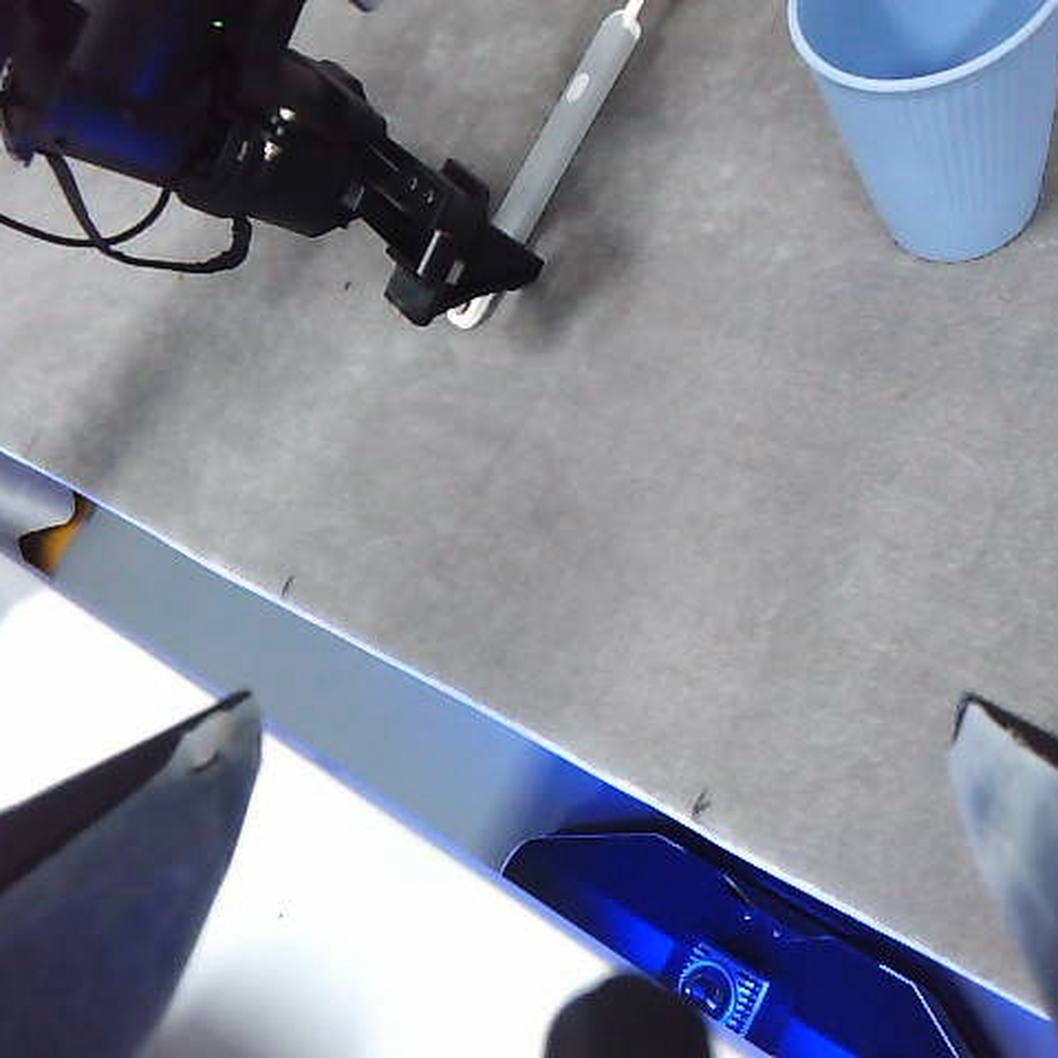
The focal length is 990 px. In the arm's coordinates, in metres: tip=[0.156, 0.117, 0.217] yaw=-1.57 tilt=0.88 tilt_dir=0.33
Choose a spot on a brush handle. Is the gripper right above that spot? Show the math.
Brush handle: pixel (554, 133)
Where the gripper would land: (850, 885)
Error right in the image ≈ -0.099 m
Error up in the image ≈ 0.324 m
Image right, in the arm's axes = (cos(yaw), sin(yaw)) = (cos(-1.57), sin(-1.57)) = (0.001, -1.000)
Image up, in the arm's axes = (-sin(yaw), cos(yaw)) = (1.000, 0.001)
Move = error right × image right + error up × image up = -0.099 × (0.001, -1.000) + 0.324 × (1.000, 0.001) = (0.324, 0.099) m
Target = tip + move = (0.156, 0.117) + (0.324, 0.099) = (0.480, 0.216) m
Distance to move = √(0.324² + 0.099²) = 0.339 m
Lined up (within 0.02 m)? 0.339 ≥ 0.02, so no
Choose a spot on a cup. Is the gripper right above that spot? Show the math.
Cup: pixel (937, 122)
Where the gripper would land: (850, 885)
Error right in the image ≈ 0.059 m
Error up in the image ≈ 0.200 m
Image right, in the arm's axes = (cos(yaw), sin(yaw)) = (cos(-1.57), sin(-1.57)) = (0.001, -1.000)
Image up, in the arm's axes = (-sin(yaw), cos(yaw)) = (1.000, 0.001)
Move = error right × image right + error up × image up = 0.059 × (0.001, -1.000) + 0.200 × (1.000, 0.001) = (0.200, -0.059) m
Target = tip + move = (0.156, 0.117) + (0.200, -0.059) = (0.356, 0.058) m
Distance to move = √(0.200² + (-0.059)²) = 0.209 m
Lined up (within 0.02 m)? 0.209 ≥ 0.02, so no
